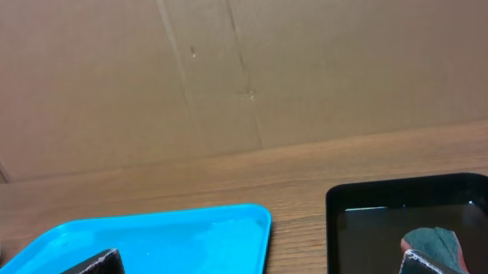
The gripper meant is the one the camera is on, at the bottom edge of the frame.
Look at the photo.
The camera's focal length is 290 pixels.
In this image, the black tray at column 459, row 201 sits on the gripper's right.
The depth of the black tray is 13.7 inches.
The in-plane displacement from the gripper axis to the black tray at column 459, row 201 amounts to 9.5 inches right and 4.8 inches down.
